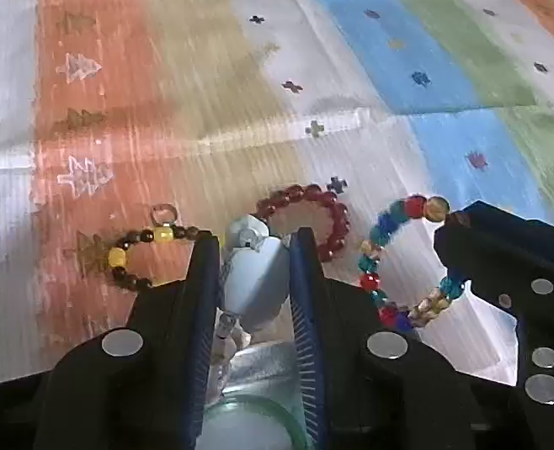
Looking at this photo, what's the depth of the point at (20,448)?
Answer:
around 6.8 cm
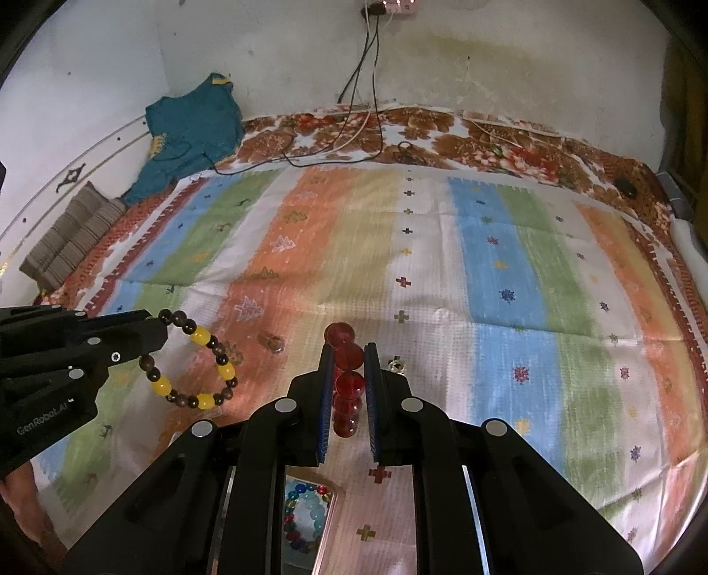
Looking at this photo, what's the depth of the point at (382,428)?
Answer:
around 7.2 cm
